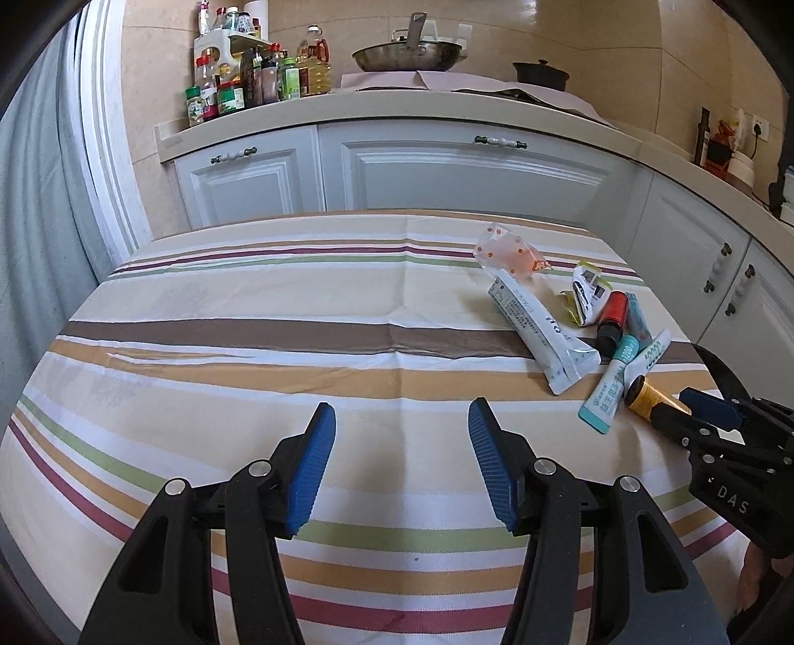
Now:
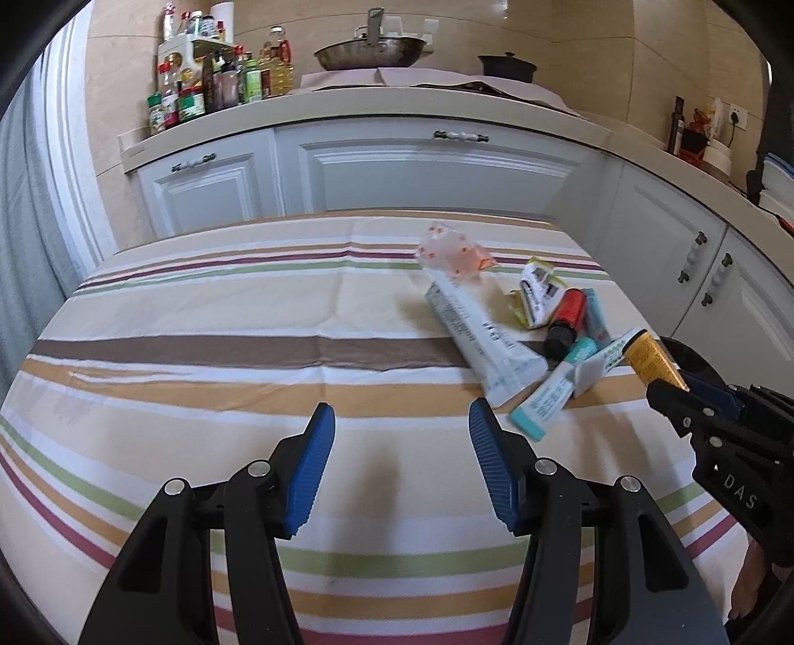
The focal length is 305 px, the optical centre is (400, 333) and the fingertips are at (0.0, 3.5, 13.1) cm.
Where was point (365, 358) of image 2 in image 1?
[436, 347]
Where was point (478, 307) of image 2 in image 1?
[539, 303]
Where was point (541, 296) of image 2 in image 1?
[590, 297]
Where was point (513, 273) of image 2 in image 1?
[563, 276]
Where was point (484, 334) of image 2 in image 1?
[548, 327]
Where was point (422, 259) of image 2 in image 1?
[480, 258]
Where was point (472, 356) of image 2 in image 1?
[536, 347]
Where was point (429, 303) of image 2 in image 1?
[493, 298]
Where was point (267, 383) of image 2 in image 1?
[340, 367]
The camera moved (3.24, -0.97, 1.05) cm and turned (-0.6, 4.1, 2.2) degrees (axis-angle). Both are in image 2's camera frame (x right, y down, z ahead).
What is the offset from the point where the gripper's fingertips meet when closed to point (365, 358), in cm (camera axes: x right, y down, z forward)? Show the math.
Match in image 1: (436, 347)
Lens distortion: small
With the camera's turn undone = (436, 347) rotated by (0.6, -4.1, -2.2) degrees = (414, 343)
Parallax in x = 414 − 365 = 49 px
Pixels from centre = 414 − 400 = 14 px
Depth = (focal length × move right − pixels from centre × move ahead) / parallax = (305 × 3.24 − 14 × 1.05) / 49 = (988.2 − 14.7) / 49 = 973.5 / 49 = 19.9 cm
Right of the camera = (x − centre x) × depth / focal length = (365 − 400) × 19.9 / 305 = -2.3 cm
Down from the camera = (y − centre y) × depth / focal length = (358 − 333) × 19.9 / 305 = 1.6 cm
Offset = (right, down, depth) − fingertips = (-2.3, 1.6, 19.9) − (0.0, 3.5, 13.1) = (-2.3, -1.9, 6.8) cm
Between the fingers? no
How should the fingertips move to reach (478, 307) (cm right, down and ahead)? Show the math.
Match in image 1: (539, 303)
Lens distortion: too large to triangulate
Depth ≈ 19.1 cm
Right of the camera = (x − centre x) × depth / focal length = (478 − 400) × 19.1 / 305 = 4.9 cm
Down from the camera = (y − centre y) × depth / focal length = (307 − 333) × 19.1 / 305 = -1.6 cm
Offset = (right, down, depth) − fingertips = (4.9, -1.6, 19.1) − (0.0, 3.5, 13.1) = (4.9, -5.1, 6.0) cm
Between the fingers? no
